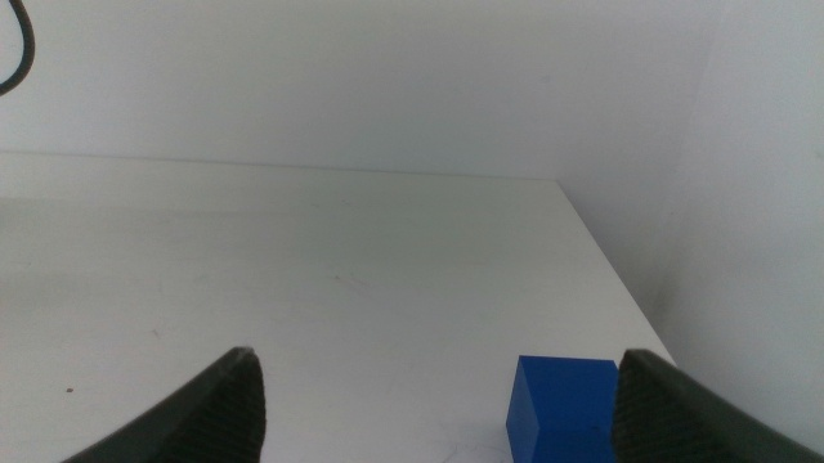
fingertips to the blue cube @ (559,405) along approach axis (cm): 12.4
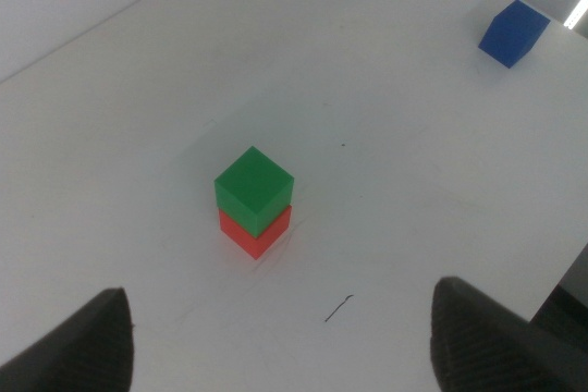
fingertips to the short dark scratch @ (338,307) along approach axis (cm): 30.8
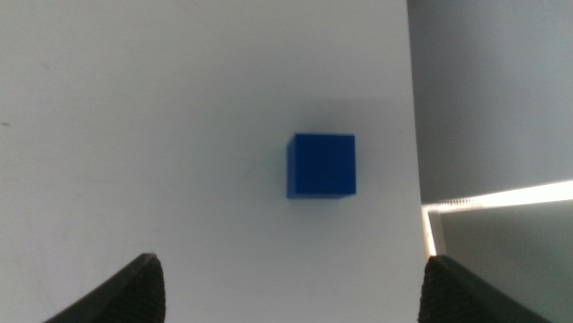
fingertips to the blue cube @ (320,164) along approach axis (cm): 21.4
